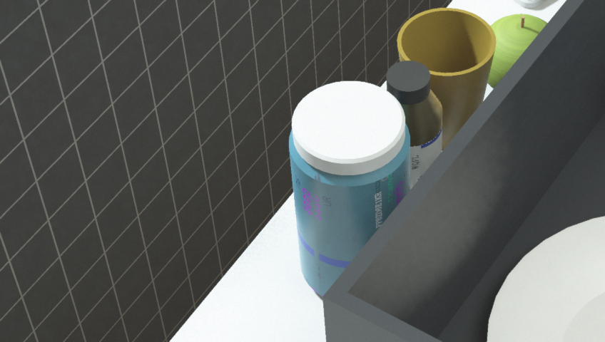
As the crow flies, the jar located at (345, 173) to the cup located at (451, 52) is 0.23 m.
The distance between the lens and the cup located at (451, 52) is 1.06 m.
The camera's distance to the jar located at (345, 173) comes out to 0.87 m.
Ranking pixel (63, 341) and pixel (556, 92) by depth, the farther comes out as pixel (63, 341).
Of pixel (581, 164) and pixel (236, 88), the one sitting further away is pixel (236, 88).
